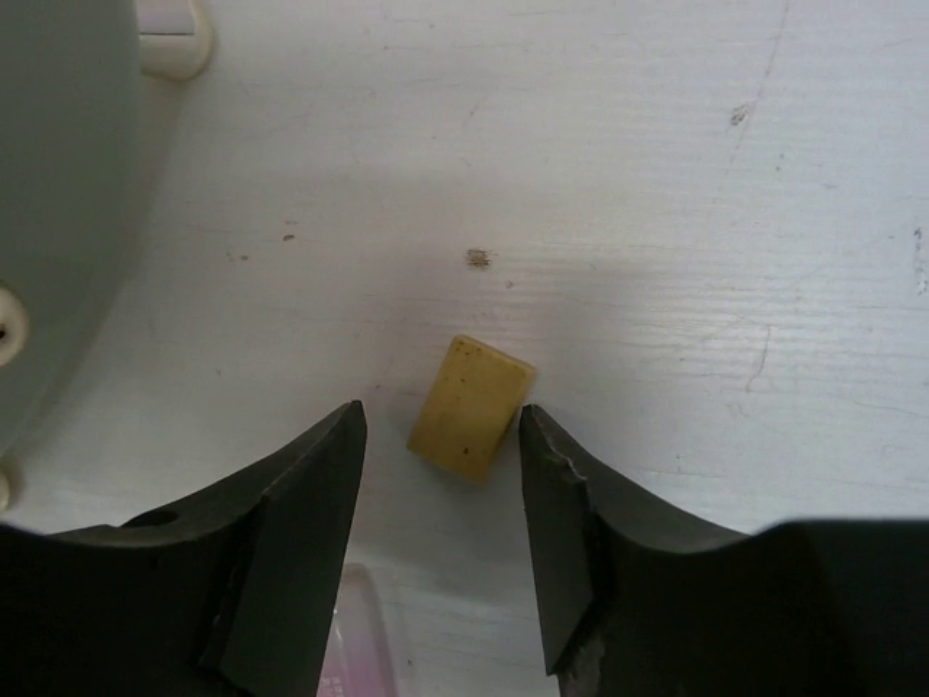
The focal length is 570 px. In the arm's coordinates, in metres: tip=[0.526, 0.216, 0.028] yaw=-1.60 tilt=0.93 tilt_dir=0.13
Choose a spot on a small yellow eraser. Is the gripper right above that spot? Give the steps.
Small yellow eraser: at (468, 407)
Going straight down, the gripper lands at: (442, 419)
Offset right in the image: about 0.007 m
Offset up in the image: about 0.003 m
Image right, in the arm's axes = (cos(yaw), sin(yaw)) = (cos(-1.60), sin(-1.60)) = (-0.029, -1.000)
Image up, in the arm's axes = (-sin(yaw), cos(yaw)) = (1.000, -0.029)
Move = offset right * image right + offset up * image up = 0.007 * (-0.029, -1.000) + 0.003 * (1.000, -0.029) = (0.003, -0.007) m
New position = tip + move = (0.526, 0.216) + (0.003, -0.007) = (0.529, 0.209) m
Length of the move = sqrt(0.003^2 + (-0.007)^2) = 0.008 m
Lined up (within 0.02 m)? 0.008 < 0.02, so yes
